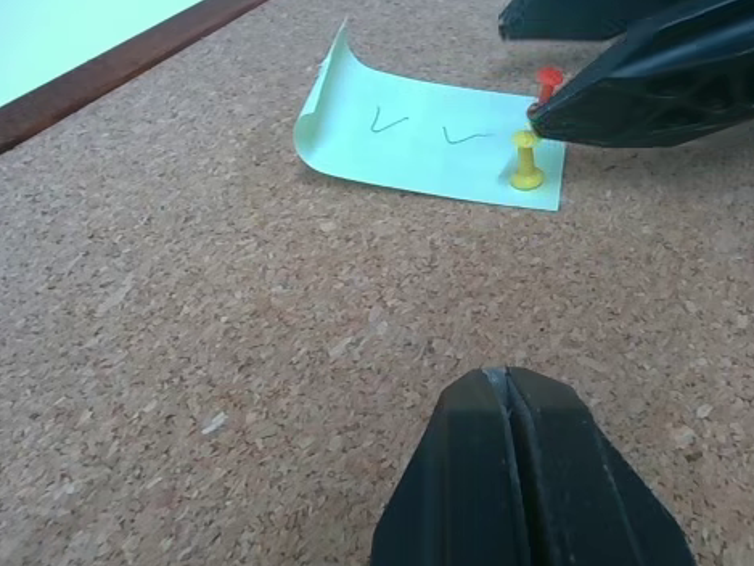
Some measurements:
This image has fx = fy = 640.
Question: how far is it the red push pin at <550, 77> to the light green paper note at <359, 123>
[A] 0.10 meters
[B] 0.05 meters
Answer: B

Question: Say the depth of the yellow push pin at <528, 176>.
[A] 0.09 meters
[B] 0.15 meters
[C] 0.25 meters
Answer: B

